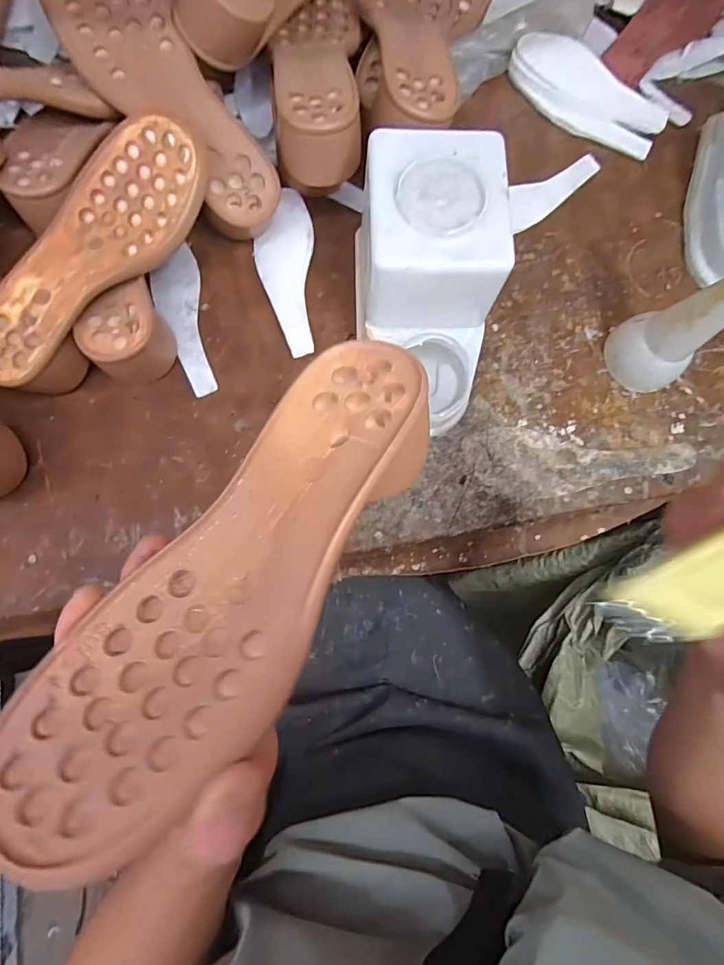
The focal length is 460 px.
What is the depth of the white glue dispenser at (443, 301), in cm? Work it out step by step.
Edges: (434, 130), (434, 437)
Actual span ≈ 24.6 cm
Span in the image = 437 − 130 = 307 px
Depth = focal length × actual span / span in the image = 460 × 24.6 / 307 = 36.9 cm
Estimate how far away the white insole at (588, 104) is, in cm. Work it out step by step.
Edges: (517, 42), (650, 151)
Actual span ≈ 17.5 cm
Span in the image = √((650 − 517)² + (151 − 42)²) = 172 px
Depth = focal length × actual span / span in the image = 460 × 17.5 / 172 = 46.8 cm
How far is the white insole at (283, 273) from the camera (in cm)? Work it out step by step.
Edges: (293, 190), (292, 357)
Actual span ≈ 15.3 cm
Span in the image = √((293 − 292)² + (357 − 190)²) = 167 px
Depth = focal length × actual span / span in the image = 460 × 15.3 / 167 = 42.1 cm
